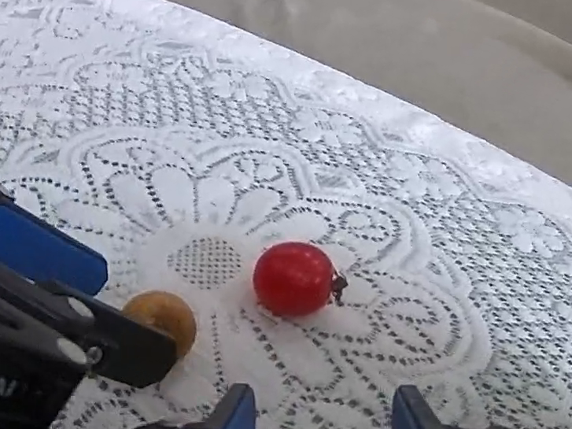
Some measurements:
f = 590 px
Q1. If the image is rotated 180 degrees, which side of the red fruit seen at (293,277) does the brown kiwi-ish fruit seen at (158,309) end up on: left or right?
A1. right

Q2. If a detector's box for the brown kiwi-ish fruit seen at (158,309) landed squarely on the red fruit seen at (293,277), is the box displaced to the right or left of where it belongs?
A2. right

